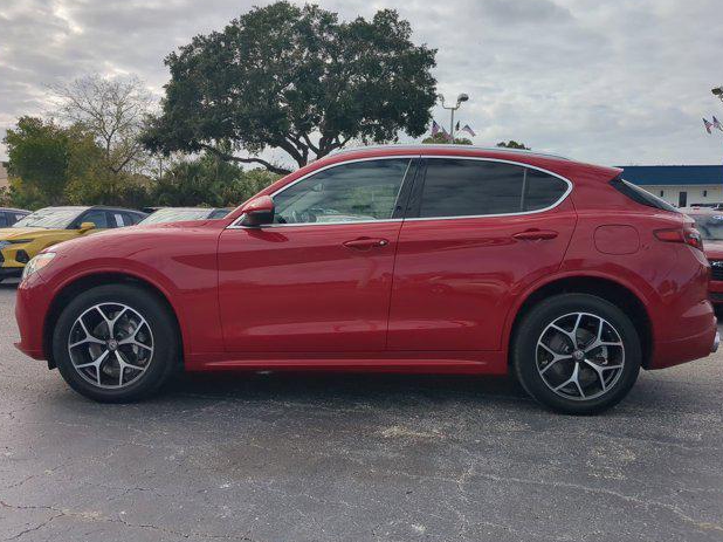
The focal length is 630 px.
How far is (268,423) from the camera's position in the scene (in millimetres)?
3973

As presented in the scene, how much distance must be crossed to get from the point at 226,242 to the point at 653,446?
293 cm

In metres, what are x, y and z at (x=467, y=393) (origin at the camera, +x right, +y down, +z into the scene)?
(0.79, 0.92, 4.68)

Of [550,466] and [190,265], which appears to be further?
[190,265]

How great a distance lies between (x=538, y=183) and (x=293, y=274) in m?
1.78

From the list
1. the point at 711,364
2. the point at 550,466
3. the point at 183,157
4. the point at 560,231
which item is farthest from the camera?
the point at 183,157

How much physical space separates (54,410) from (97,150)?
41.0m

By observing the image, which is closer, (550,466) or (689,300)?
(550,466)

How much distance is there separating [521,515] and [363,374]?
2.54 meters

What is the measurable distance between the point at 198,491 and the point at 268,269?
61.1 inches

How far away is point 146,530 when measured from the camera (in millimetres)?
2651

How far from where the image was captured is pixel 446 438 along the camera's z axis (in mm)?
3734

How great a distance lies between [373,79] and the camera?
35.0m

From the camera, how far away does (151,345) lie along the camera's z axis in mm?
4266

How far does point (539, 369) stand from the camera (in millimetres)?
4121

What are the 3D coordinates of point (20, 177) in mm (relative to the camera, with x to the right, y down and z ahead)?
(-22072, -6058, 40650)

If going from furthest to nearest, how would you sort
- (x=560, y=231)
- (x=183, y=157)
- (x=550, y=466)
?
1. (x=183, y=157)
2. (x=560, y=231)
3. (x=550, y=466)

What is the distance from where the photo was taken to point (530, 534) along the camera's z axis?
2.64 meters

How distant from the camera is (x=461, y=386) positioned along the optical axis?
487 cm

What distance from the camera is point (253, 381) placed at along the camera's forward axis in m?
4.98

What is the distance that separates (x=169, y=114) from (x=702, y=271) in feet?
114

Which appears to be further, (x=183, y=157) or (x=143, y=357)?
(x=183, y=157)

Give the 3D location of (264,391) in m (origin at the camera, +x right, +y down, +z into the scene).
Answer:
(-0.72, 0.90, 4.68)
